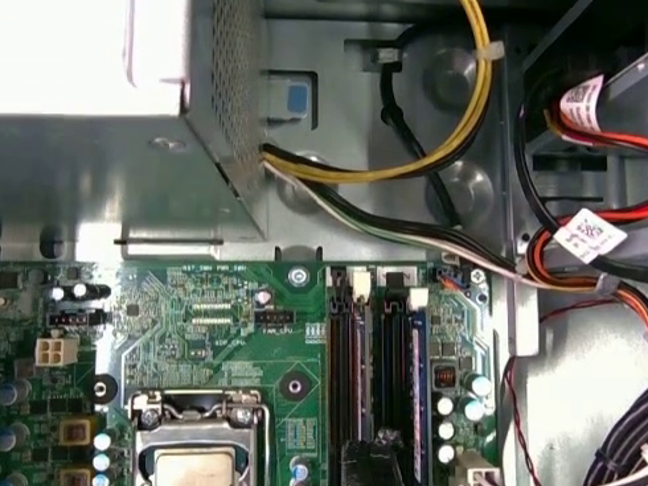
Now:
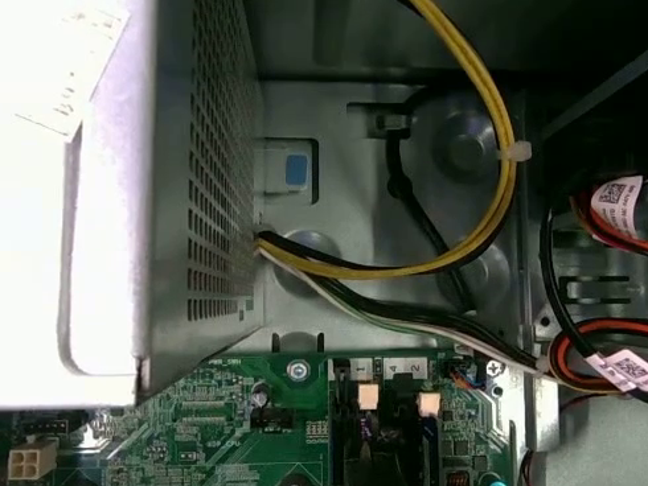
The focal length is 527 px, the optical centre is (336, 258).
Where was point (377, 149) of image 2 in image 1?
[372, 83]
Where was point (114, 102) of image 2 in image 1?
out of view
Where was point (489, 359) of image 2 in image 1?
[474, 267]
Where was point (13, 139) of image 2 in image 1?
out of view
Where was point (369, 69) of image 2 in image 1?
[364, 6]
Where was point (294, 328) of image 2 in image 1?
[294, 242]
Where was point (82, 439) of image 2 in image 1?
[101, 336]
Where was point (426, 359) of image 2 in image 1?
[416, 269]
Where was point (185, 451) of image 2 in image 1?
[195, 348]
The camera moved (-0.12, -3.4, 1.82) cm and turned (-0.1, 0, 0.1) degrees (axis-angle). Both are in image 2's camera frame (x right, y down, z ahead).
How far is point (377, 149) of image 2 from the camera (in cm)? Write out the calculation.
Same point in image 1: (372, 83)
Lens distortion: small
With the camera's turn undone = (372, 83) rotated by (0.1, 0, -0.1) degrees = (372, 82)
Parallax in y = 82 - 149 = -67 px
Pixels from centre = 82 - 258 = -176 px
Depth = (focal length · move down - pixels from centre · move ahead) / parallax = (527 · (-3.4) - (-176) · 1.82) / (-67) = (-1791.8 - (-320.32)) / (-67) = -1471.48 / (-67) = 22.0 cm
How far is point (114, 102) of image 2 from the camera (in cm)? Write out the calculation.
Same point in image 1: out of view, so can't triangulate
Depth by eye ≈ 5.3 cm
